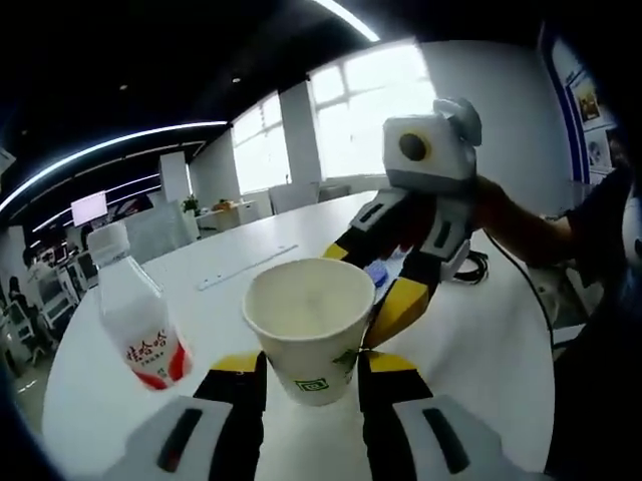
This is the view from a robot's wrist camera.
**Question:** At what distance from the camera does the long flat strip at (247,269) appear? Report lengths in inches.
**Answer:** 18.4in

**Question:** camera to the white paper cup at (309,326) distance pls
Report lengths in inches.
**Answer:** 5.1in

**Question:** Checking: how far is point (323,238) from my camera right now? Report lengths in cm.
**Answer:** 60.5cm

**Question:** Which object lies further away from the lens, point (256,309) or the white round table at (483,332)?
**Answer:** the white round table at (483,332)

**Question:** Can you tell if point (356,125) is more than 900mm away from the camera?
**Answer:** yes

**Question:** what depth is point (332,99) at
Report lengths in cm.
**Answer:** 233.0cm

